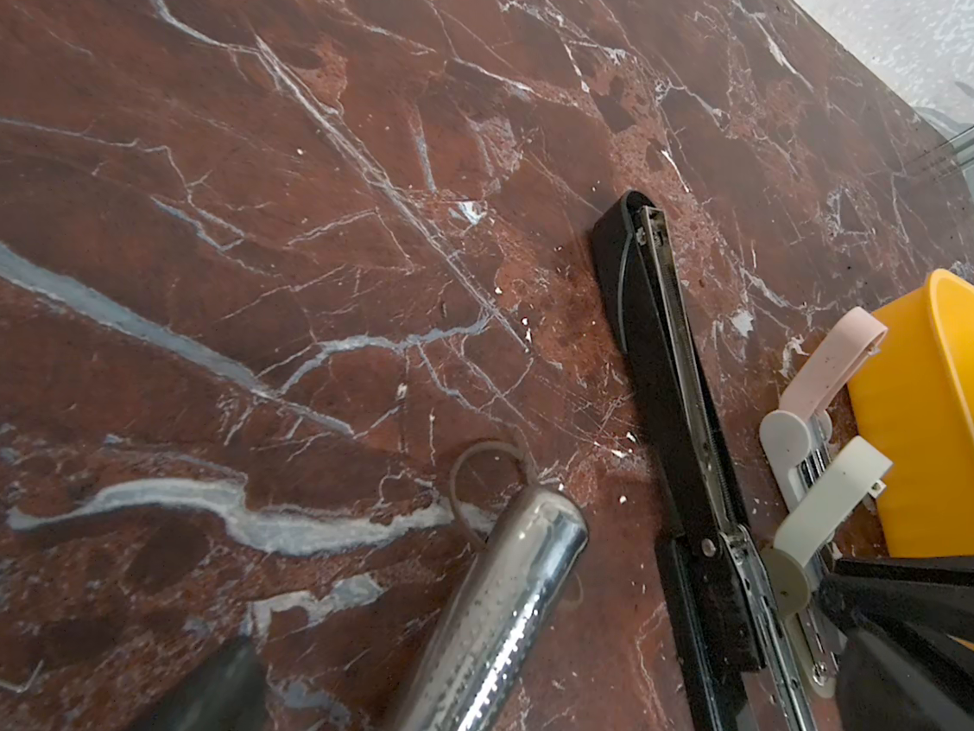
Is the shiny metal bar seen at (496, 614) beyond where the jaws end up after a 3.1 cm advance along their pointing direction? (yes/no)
yes

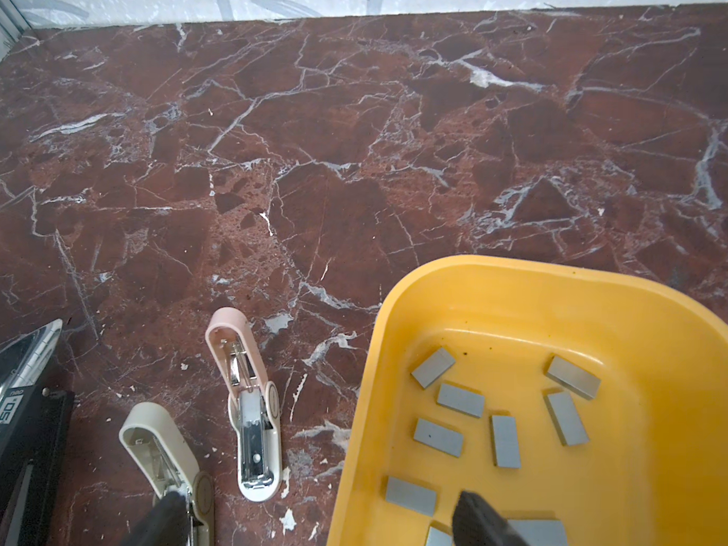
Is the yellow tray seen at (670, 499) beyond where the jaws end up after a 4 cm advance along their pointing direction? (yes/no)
yes

